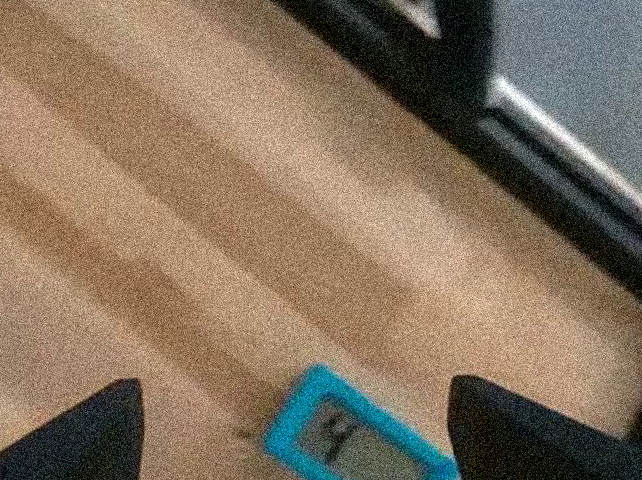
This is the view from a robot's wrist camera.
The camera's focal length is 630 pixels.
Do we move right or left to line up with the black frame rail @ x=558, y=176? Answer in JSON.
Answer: {"value": "right"}
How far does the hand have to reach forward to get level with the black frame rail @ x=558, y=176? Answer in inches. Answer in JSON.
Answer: {"value_in": 5.7}
